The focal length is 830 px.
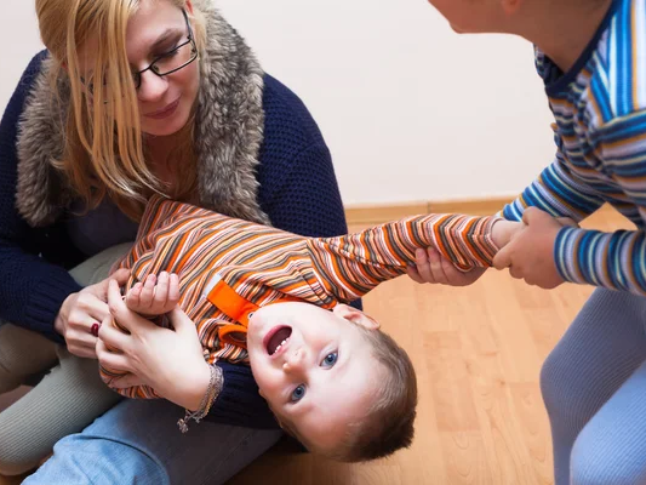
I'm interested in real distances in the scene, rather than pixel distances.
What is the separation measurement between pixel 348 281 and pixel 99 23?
1.83 ft

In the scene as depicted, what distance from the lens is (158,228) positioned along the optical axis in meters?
1.52

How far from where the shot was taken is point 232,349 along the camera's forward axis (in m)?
1.37

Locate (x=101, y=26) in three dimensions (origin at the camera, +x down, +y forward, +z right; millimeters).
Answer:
(-334, 1291, -342)

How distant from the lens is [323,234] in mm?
1548

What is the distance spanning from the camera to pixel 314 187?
5.11 feet

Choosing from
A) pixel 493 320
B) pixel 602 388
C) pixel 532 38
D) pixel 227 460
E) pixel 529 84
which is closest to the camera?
pixel 532 38

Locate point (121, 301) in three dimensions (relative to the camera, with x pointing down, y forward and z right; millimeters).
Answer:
(96, 1368, -329)

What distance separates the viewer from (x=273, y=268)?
1356 mm

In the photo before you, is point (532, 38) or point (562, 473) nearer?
point (532, 38)

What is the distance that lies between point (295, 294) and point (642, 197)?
0.60m

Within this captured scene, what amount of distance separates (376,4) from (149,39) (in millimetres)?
1296

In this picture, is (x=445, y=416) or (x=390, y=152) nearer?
(x=445, y=416)

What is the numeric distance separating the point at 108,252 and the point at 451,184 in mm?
1322

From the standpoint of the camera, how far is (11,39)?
8.30 feet

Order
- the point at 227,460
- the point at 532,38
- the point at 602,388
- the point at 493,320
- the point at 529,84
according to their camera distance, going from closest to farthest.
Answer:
the point at 532,38
the point at 602,388
the point at 227,460
the point at 493,320
the point at 529,84

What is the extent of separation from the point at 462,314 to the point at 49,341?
105 cm

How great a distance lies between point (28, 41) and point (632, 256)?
2103mm

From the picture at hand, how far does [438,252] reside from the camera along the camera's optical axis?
1.26 meters

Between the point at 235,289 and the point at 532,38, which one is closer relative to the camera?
the point at 532,38

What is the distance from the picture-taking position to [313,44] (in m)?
2.54

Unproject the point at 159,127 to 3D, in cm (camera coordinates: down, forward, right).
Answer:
(-20, 144, -28)

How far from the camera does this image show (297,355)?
123 cm
